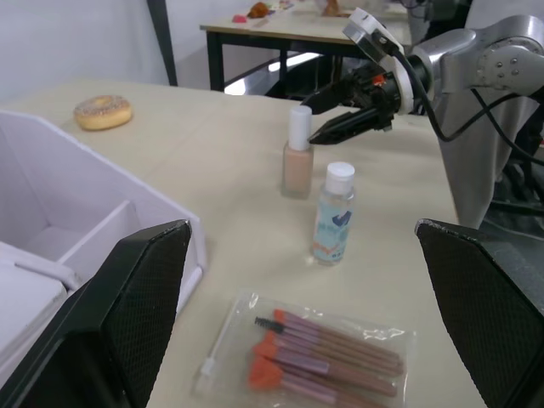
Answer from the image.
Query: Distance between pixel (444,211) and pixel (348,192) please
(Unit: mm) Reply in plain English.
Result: distance from pixel (444,211) to pixel (348,192) is roughly 191 mm
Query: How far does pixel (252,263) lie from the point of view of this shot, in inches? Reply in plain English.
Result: In this image, the depth of pixel (252,263) is roughly 13.2 in.
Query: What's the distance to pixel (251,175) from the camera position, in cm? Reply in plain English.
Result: From the lens, pixel (251,175) is about 46.8 cm away.
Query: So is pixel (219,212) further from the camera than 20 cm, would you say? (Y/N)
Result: Y.
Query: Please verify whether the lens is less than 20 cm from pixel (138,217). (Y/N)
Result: N.
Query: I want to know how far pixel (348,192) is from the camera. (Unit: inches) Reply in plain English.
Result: Pixel (348,192) is at a depth of 11.2 in.
